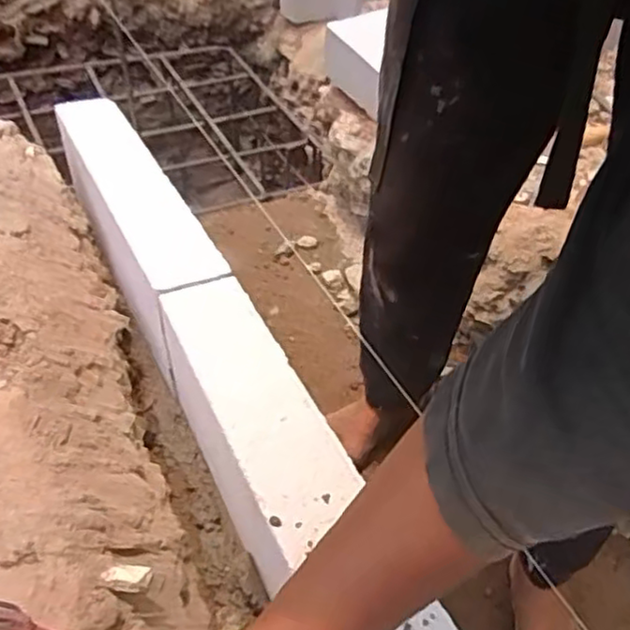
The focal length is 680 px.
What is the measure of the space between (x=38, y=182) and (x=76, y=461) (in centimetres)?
53.2

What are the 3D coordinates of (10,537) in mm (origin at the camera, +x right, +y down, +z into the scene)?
(-267, 198, 623)

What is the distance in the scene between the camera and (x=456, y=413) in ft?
0.896

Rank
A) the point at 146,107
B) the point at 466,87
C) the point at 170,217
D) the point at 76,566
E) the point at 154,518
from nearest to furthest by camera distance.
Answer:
the point at 466,87 < the point at 76,566 < the point at 154,518 < the point at 170,217 < the point at 146,107

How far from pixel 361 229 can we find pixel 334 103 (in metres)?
0.250

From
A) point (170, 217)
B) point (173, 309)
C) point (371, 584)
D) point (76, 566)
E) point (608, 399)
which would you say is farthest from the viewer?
point (170, 217)

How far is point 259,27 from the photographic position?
207.9 centimetres

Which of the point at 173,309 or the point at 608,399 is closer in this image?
the point at 608,399

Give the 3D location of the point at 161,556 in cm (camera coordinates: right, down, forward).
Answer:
(-15.3, 24.3, 69.1)

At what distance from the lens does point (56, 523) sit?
0.645m

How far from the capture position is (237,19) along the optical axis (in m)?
2.065

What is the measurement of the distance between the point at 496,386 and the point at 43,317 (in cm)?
70.2

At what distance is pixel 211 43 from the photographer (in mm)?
2087

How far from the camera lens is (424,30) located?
1.685ft

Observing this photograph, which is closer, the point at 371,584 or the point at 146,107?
the point at 371,584

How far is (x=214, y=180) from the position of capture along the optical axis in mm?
2271

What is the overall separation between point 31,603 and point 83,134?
0.760 m

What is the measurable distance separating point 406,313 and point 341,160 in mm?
642

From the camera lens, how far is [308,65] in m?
1.952

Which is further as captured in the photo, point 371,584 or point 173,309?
point 173,309

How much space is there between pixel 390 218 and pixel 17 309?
47.3cm

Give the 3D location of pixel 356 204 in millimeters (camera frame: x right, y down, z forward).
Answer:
(78, -198, 1233)

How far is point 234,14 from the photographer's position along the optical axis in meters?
2.060
